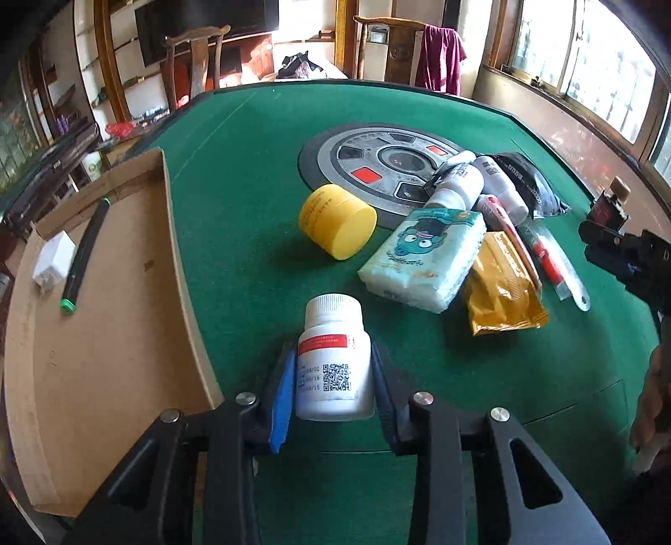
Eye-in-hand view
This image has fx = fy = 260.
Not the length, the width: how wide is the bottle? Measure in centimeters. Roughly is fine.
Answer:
Somewhere near 3 cm.
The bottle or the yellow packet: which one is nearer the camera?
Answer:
The bottle sits closer.
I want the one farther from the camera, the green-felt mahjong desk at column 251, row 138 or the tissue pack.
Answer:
The farther one is the green-felt mahjong desk.
